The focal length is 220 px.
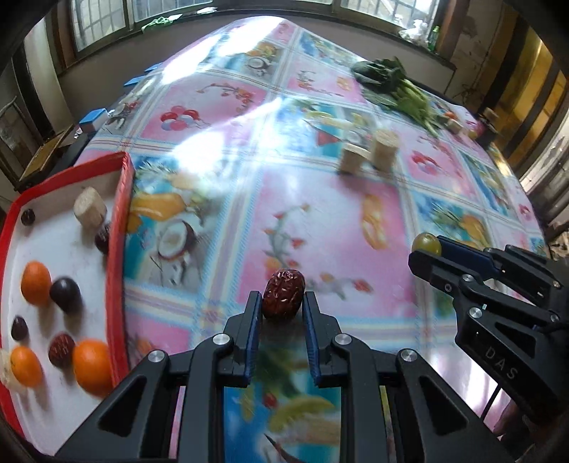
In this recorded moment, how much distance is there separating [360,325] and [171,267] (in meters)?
0.130

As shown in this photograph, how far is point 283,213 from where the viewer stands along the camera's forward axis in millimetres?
162

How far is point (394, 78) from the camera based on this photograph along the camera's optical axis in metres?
0.273

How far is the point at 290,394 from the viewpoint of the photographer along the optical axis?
10.5 centimetres

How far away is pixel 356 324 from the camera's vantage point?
0.127 meters

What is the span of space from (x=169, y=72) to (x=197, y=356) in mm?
338

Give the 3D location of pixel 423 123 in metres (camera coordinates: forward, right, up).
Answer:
(0.267, 0.231, 0.193)

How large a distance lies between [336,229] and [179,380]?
0.138 metres

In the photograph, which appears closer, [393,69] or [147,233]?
[147,233]

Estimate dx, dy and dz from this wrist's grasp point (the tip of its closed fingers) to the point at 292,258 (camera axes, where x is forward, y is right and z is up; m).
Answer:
(0.015, 0.007, 0.023)

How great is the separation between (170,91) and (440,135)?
41.3 centimetres

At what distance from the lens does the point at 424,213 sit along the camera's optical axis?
6.93 inches

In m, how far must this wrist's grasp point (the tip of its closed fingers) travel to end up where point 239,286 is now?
0.028

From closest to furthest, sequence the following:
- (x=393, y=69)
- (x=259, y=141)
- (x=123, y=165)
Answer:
1. (x=123, y=165)
2. (x=259, y=141)
3. (x=393, y=69)

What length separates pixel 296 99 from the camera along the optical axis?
248 mm

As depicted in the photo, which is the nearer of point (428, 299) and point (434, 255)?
point (434, 255)

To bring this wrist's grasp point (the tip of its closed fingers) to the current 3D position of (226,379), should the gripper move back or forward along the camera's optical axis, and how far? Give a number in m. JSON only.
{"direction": "back", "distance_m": 0.065}

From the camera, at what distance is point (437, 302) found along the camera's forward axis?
5.37 inches

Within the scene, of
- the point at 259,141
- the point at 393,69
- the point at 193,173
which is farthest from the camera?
the point at 393,69

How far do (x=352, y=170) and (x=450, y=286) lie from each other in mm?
126

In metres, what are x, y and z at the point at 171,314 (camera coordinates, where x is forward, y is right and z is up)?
(0.121, -0.070, -0.046)

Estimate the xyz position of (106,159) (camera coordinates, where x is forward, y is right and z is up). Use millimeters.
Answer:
(144, -162, 76)

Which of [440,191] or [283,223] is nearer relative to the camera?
[283,223]

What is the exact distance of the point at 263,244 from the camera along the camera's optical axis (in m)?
0.149

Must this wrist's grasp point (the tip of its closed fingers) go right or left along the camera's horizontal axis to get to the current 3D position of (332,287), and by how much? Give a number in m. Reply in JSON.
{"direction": "right", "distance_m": 0.033}

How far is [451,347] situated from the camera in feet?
0.391

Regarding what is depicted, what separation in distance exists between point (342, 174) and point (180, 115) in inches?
7.46
